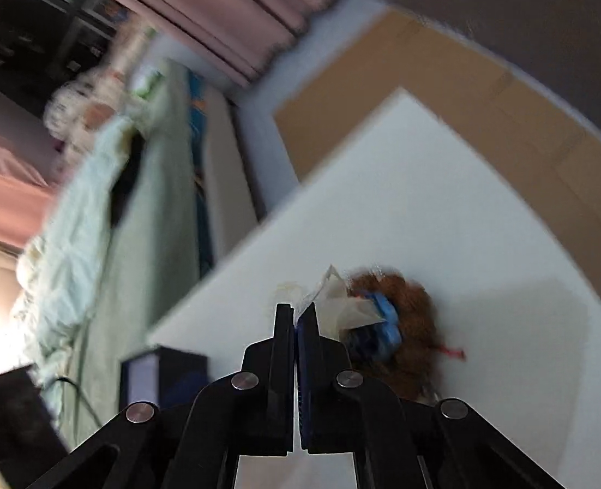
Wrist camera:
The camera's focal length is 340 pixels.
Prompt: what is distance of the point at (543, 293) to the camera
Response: 5.7 in.

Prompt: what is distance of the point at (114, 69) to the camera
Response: 53.8 in.

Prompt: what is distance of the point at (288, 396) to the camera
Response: 3.2 in.

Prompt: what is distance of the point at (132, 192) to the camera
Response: 30.5 in.

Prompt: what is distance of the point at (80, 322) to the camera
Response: 28.1 in.

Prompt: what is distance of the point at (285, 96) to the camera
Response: 52.3 in.

